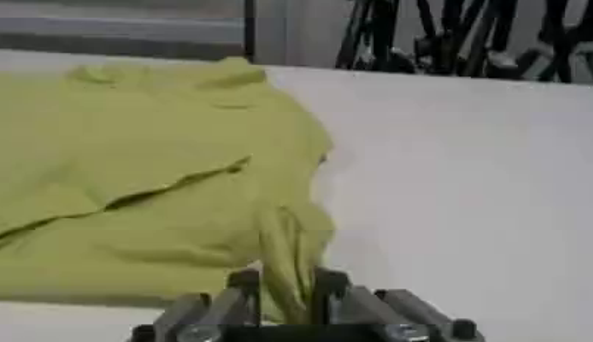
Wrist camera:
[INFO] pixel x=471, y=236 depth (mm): 276
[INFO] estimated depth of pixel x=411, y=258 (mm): 256
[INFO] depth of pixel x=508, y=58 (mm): 1117
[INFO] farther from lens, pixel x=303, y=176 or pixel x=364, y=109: pixel x=364, y=109
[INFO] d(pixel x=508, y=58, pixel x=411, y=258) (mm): 1002
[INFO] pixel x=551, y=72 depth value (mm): 1142
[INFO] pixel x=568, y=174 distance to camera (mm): 346
